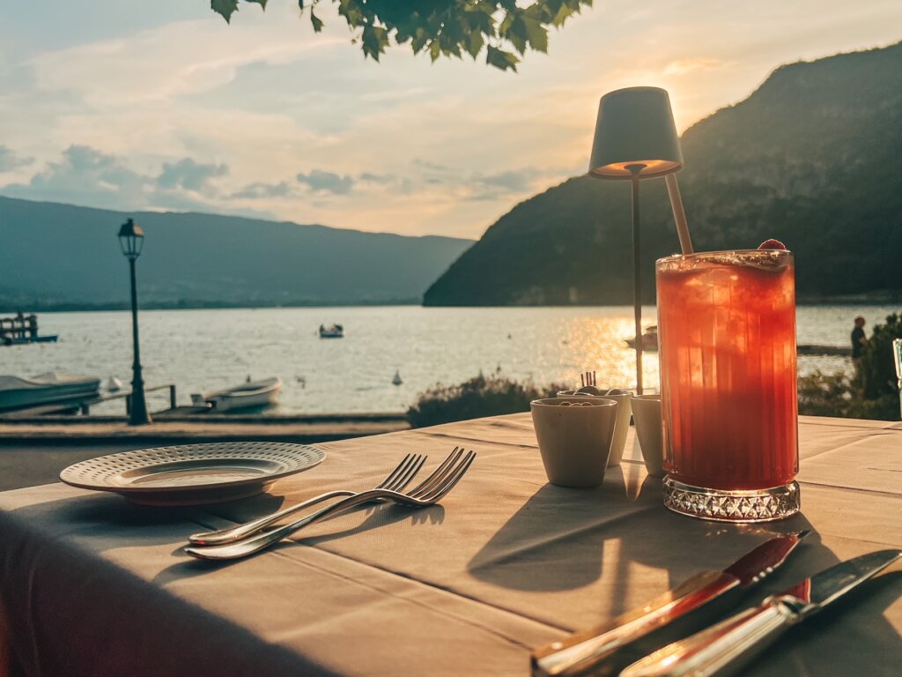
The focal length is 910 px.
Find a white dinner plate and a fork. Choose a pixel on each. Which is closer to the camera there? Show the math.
White dinner plate: pixel (193, 472), depth ≈ 64.4 cm
Fork: pixel (412, 499), depth ≈ 56.1 cm
Depths: 56.1 < 64.4
Closer: fork
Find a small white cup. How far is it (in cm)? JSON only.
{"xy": [574, 439], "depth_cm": 60.1}
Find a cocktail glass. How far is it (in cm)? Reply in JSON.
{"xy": [728, 384], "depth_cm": 54.0}
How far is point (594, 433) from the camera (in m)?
0.599
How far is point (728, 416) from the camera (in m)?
0.537
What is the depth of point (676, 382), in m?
0.560
